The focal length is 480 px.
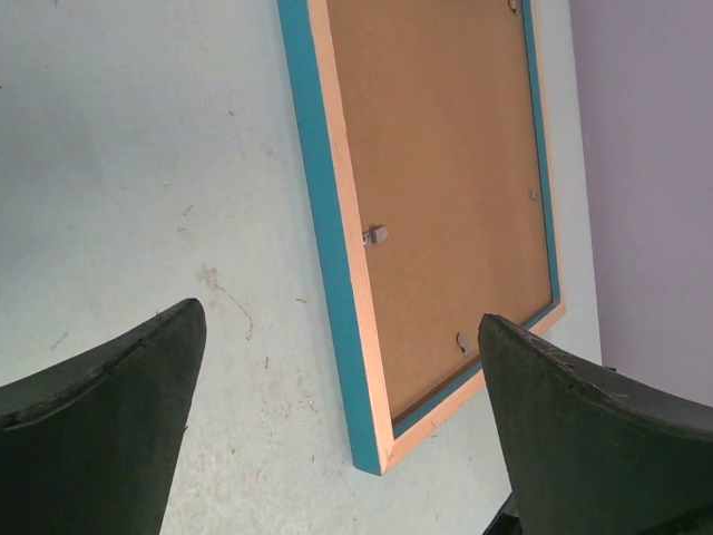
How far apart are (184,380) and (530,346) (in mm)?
92

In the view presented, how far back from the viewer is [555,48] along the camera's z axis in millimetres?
573

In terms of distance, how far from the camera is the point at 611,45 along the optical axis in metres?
0.648

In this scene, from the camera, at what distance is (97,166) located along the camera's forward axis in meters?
0.173

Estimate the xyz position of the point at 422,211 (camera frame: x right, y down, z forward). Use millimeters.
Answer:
(45, -38, 327)

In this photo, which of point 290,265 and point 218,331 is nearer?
point 218,331

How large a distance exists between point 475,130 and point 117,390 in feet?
1.177

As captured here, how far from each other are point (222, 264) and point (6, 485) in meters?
0.155

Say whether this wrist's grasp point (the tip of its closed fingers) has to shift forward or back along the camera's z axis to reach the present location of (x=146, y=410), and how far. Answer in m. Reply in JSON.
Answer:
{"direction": "back", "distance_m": 0.043}

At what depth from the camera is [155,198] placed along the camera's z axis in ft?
0.623

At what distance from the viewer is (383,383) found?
27.2 cm

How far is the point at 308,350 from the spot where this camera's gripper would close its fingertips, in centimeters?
10.9

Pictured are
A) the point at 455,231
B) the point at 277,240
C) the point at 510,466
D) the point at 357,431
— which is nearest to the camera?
the point at 510,466

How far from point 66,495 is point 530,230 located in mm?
468

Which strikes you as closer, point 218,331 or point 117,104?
point 117,104

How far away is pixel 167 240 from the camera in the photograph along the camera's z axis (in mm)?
194

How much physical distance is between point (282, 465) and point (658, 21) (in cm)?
69.6

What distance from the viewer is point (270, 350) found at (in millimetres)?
233

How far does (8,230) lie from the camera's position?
151 millimetres

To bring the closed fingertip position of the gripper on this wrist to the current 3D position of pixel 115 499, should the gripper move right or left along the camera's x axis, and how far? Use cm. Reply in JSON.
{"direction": "left", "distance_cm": 4.2}

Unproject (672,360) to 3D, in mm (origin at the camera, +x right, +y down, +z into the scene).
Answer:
(454, 134, 695)

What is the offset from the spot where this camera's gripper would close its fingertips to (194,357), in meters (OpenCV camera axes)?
(-0.043, 0.008, -0.009)

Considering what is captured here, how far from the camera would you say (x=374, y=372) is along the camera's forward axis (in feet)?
0.870

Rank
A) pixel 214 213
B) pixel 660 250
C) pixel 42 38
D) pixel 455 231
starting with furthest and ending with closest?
pixel 660 250, pixel 455 231, pixel 214 213, pixel 42 38

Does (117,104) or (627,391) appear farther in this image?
(117,104)

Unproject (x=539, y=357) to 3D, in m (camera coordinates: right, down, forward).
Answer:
(0.040, 0.020, 0.106)

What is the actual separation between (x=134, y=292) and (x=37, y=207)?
4.5 cm
